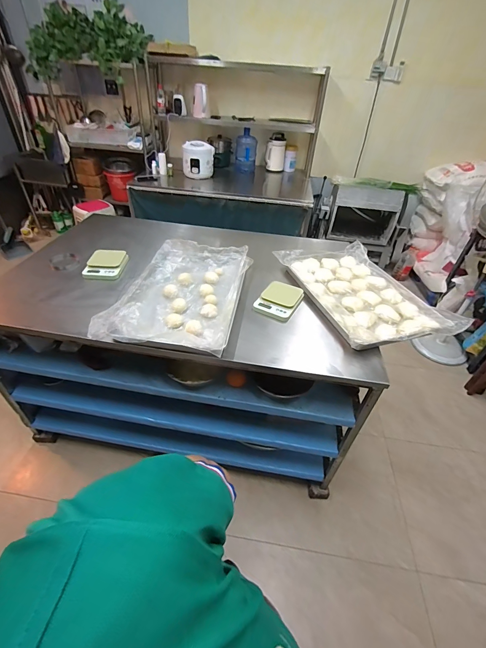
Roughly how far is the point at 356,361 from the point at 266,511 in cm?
93.0

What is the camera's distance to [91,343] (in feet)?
3.48

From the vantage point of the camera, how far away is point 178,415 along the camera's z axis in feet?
4.67

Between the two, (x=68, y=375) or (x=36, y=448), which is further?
(x=36, y=448)

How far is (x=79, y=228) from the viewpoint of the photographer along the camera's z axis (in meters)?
1.61

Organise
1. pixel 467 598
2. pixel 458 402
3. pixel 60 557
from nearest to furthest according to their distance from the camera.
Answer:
pixel 60 557 < pixel 467 598 < pixel 458 402

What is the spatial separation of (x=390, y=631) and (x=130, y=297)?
5.290 feet

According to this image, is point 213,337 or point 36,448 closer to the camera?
point 213,337

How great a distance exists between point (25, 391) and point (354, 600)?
5.693ft

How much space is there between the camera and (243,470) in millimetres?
1532

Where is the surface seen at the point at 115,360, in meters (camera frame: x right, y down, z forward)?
(-0.543, 0.154, 1.270)

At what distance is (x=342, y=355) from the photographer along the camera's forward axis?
100.1 centimetres

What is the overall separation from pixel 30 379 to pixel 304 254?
145.4cm

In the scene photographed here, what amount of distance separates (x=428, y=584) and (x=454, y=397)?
1095mm

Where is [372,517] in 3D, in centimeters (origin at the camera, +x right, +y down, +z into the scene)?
(64.5, 96.7, 150.9)

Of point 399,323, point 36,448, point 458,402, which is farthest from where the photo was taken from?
point 458,402

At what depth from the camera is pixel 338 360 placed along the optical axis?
984 mm

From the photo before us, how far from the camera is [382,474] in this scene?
1.59m

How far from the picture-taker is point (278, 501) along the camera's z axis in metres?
1.48

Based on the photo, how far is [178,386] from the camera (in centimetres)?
114.7

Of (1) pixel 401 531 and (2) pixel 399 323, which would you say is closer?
(2) pixel 399 323

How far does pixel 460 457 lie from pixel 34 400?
7.724 ft

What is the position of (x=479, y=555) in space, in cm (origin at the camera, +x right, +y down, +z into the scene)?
(109.1, 106.7, 140.3)
